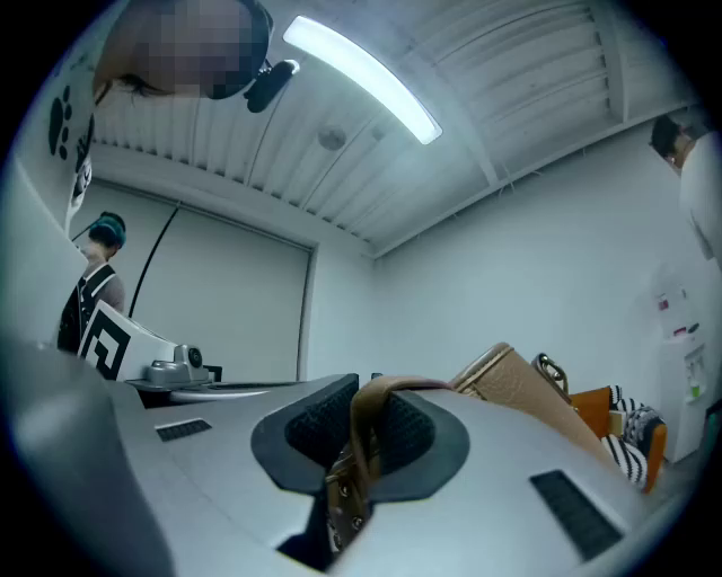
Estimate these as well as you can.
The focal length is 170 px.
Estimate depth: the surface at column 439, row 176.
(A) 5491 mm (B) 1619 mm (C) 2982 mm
(B)
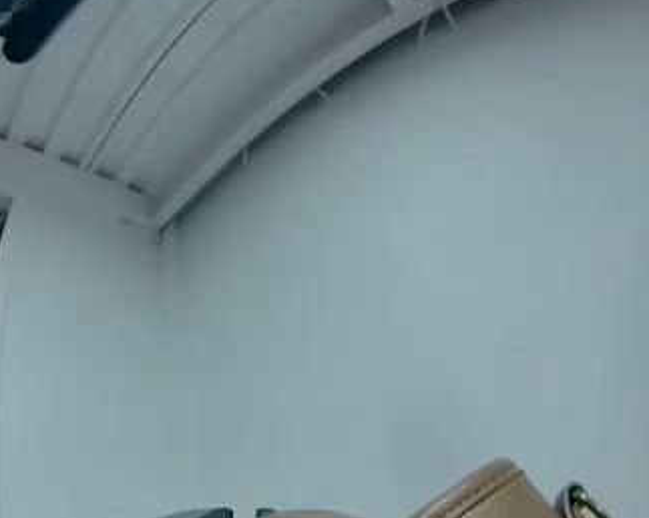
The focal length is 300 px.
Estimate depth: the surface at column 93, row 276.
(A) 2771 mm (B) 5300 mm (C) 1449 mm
(C)
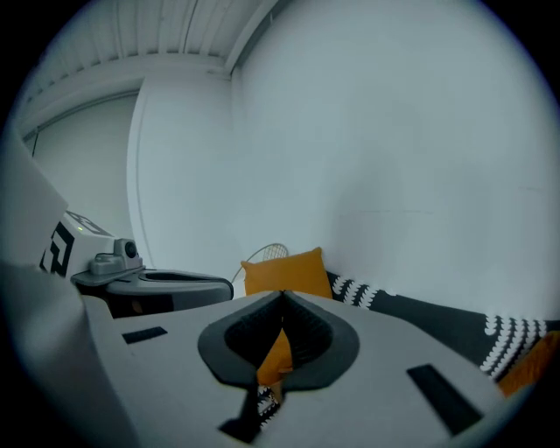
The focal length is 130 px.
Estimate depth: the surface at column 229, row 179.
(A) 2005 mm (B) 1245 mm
(B)
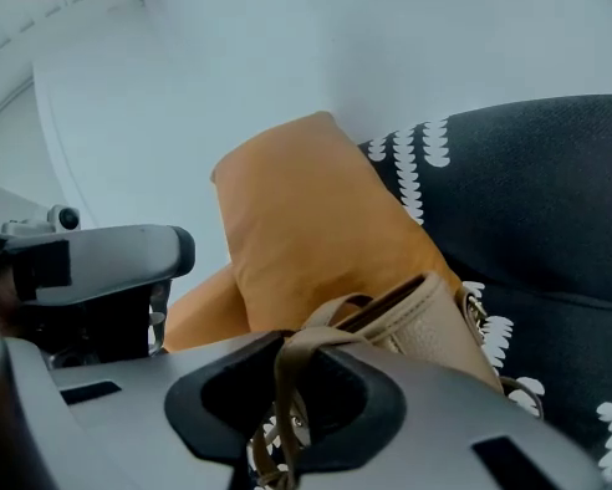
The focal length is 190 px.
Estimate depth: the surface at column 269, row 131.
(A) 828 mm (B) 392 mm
(B)
